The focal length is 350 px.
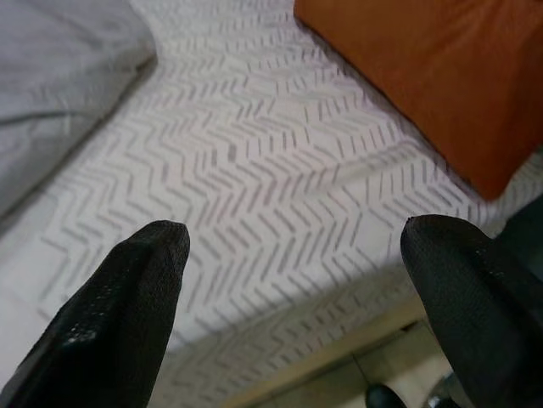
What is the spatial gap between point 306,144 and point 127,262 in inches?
14.54

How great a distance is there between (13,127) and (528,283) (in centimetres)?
44.7

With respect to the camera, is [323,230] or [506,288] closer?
[506,288]

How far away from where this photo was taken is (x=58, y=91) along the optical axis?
39.3 cm

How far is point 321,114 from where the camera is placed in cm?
46.2

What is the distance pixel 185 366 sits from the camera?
31.6cm

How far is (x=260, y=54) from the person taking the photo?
1.811ft

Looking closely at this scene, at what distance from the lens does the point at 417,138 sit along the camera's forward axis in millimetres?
440

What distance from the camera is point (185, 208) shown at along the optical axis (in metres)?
0.357

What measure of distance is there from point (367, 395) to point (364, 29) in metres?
0.668

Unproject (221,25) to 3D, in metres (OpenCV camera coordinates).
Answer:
(-0.095, -0.321, 0.612)

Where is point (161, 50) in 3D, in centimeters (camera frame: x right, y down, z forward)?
(-18.4, -25.0, 55.5)

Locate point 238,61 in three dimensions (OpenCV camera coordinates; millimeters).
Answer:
(-56, -224, 538)

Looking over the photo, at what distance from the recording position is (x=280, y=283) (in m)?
0.325

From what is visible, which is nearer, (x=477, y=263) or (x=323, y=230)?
(x=477, y=263)

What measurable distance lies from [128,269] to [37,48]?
58.4 cm

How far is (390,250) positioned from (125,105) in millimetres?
384

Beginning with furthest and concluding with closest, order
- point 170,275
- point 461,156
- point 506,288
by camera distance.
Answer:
point 461,156
point 170,275
point 506,288

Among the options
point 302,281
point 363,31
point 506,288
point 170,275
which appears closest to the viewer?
point 506,288

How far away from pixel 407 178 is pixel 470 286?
356 millimetres

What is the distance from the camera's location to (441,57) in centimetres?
37.0

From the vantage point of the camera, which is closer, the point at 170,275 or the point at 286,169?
the point at 170,275

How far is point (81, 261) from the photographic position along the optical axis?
1.030 ft
